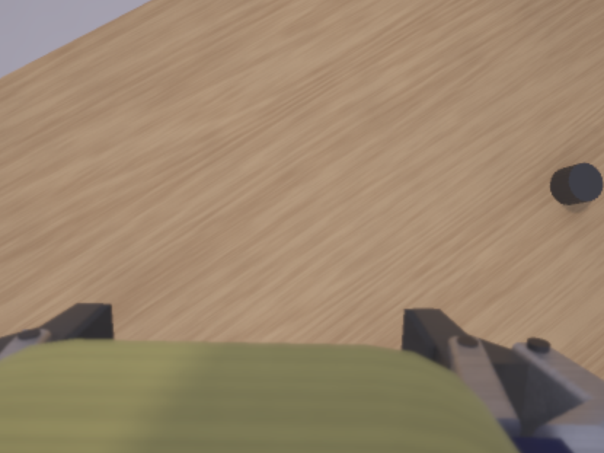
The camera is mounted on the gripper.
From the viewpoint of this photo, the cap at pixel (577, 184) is 23.7 cm away.
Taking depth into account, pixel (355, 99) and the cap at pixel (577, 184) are 12.1 cm apart.
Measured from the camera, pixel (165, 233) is 20.6 cm away.
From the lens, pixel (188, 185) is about 21.0 cm away.
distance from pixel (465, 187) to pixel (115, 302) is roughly 18.0 cm
